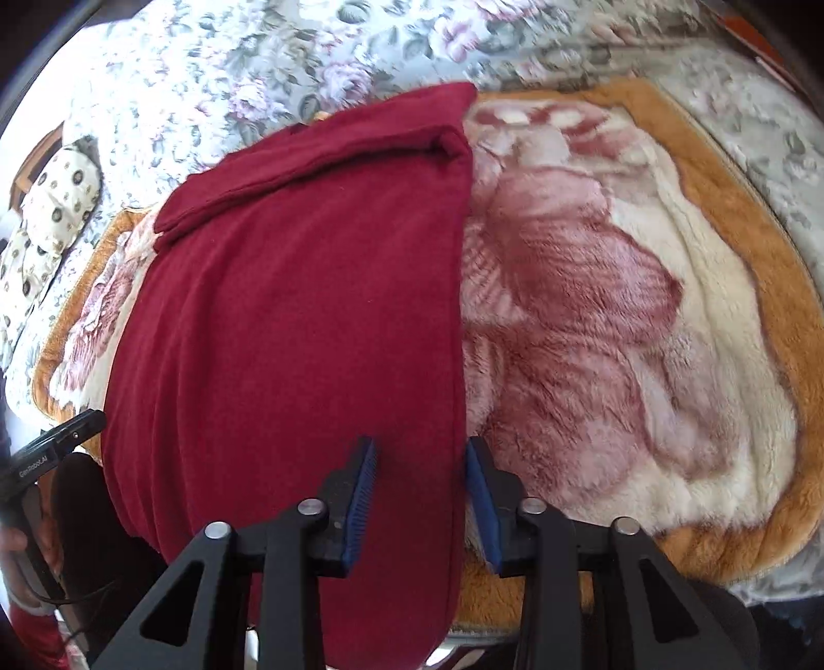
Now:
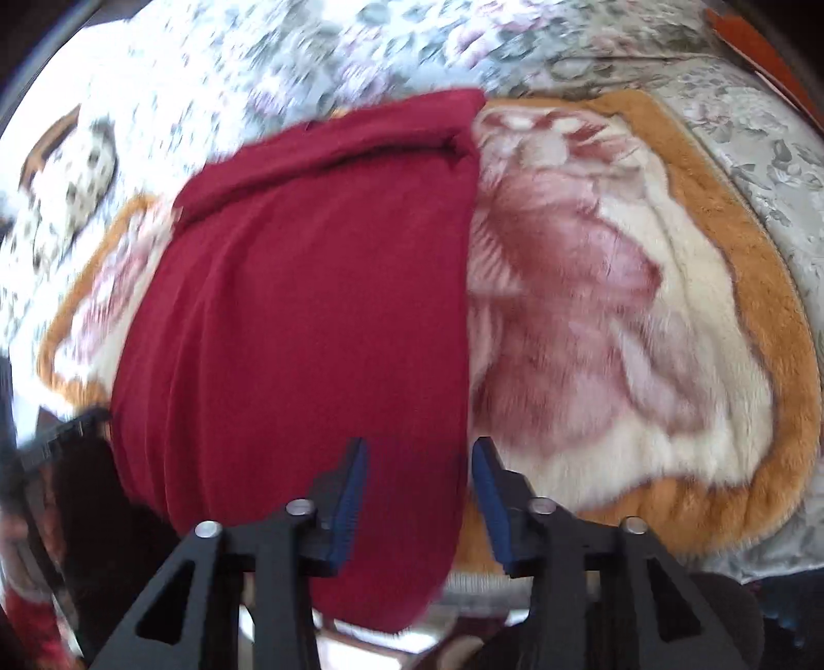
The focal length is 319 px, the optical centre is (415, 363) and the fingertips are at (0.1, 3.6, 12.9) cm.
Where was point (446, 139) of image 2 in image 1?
[435, 140]
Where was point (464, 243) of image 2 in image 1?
[457, 252]
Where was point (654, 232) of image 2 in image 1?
[670, 239]
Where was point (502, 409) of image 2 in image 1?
[506, 461]
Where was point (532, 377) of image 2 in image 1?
[539, 422]
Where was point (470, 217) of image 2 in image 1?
[464, 227]
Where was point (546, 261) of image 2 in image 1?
[552, 279]
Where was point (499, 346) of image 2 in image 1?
[501, 386]
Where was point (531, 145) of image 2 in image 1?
[529, 141]
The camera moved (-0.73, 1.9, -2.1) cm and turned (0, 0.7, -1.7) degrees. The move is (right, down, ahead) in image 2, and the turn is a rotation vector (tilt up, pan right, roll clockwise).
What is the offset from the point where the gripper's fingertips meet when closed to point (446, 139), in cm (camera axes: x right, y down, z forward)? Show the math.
Same point in image 1: (435, 140)
Lens distortion: too large to triangulate
Depth by eye ≈ 21.7 cm
Right of the camera ≈ 2.6 cm
Down from the camera ≈ -18.7 cm
From the fingertips = (right, down, depth) - fingertips = (2.6, -18.7, 21.7) - (0.1, 3.6, 12.9) = (2.5, -22.3, 8.8) cm
Is that point where the fingertips would close? no
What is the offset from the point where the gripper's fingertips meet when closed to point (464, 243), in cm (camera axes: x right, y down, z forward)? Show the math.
Same point in image 1: (457, 252)
Lens distortion: too large to triangulate
Depth by eye ≈ 17.3 cm
Right of the camera ≈ 2.8 cm
Down from the camera ≈ -6.9 cm
From the fingertips = (right, down, depth) - fingertips = (2.8, -6.9, 17.3) - (0.1, 3.6, 12.9) = (2.7, -10.5, 4.4) cm
Is that point where the fingertips would close? no
